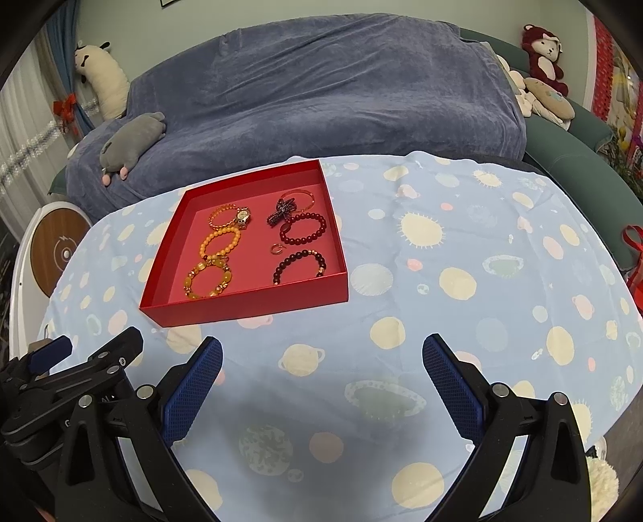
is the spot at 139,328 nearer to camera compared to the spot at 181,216 Yes
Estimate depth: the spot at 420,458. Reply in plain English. From where the picture was taken, the spot at 420,458 is about 0.155 m away.
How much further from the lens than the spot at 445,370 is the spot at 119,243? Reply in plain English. Subtracting the depth of the spot at 445,370 from that of the spot at 119,243 gives 0.329 m.
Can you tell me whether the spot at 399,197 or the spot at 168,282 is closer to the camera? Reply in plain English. Of the two, the spot at 399,197 and the spot at 168,282, the one nearest the camera is the spot at 168,282.
